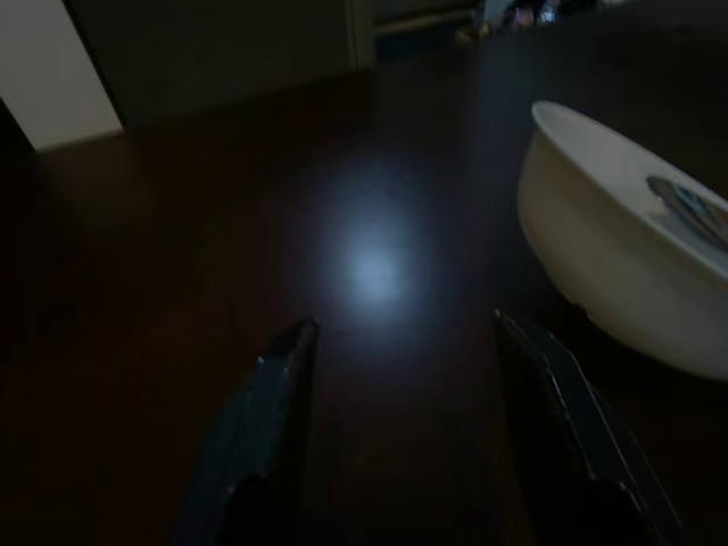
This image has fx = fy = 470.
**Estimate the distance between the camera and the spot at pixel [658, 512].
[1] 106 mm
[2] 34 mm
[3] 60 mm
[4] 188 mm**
[3] 60 mm

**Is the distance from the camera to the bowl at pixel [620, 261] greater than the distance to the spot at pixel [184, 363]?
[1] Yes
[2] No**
[2] No

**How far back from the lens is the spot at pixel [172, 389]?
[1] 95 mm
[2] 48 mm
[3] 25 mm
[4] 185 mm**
[4] 185 mm

